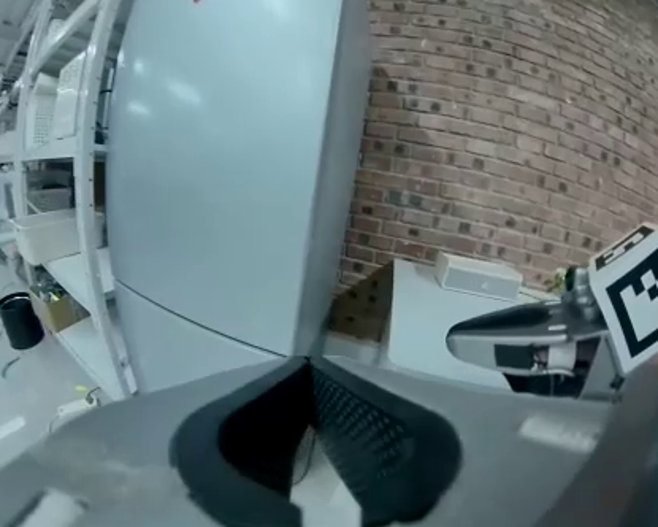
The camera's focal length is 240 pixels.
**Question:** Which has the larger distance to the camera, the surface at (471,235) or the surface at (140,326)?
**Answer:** surface at (471,235)

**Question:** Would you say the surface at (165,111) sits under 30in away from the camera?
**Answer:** yes

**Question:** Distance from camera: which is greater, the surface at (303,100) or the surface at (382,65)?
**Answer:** surface at (382,65)

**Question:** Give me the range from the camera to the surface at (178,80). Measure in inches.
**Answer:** 11.2

